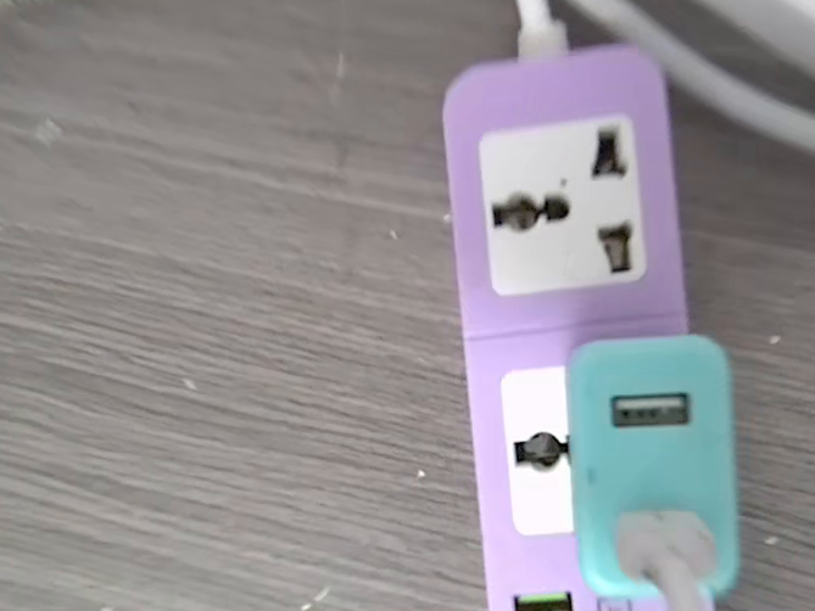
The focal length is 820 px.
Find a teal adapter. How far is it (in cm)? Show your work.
Location: (656, 458)
Opposite edges: (573, 474), (736, 465)
Span in pixels = √((736 - 573)² + (474 - 465)²) = 163 px
Physical span ≈ 2.8 cm
Depth = focal length · physical span / span in pixels = 820 · 2.8 / 163 = 14.1 cm
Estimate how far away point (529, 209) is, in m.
0.18
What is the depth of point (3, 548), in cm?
23.3
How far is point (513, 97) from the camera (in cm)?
17.7
